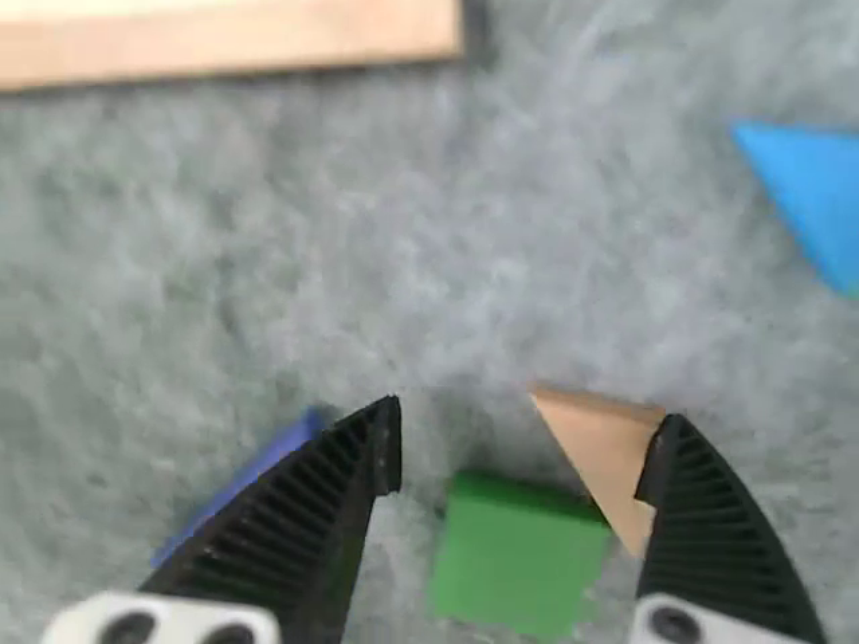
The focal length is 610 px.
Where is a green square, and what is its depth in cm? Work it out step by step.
Position in the image: (524, 549)
Opposite edges: (442, 542), (598, 576)
Size in the image = √((598 - 442)² + (576 - 542)²) = 160 px
Actual size ≈ 3.8 cm
Depth = focal length · actual size / size in the image = 610 · 3.8 / 160 = 14.5 cm
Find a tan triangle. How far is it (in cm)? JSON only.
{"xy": [604, 435], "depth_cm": 12.8}
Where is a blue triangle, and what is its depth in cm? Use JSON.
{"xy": [807, 168], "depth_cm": 10.1}
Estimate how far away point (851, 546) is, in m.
0.151
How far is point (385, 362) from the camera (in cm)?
13.7
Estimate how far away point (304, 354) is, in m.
0.138
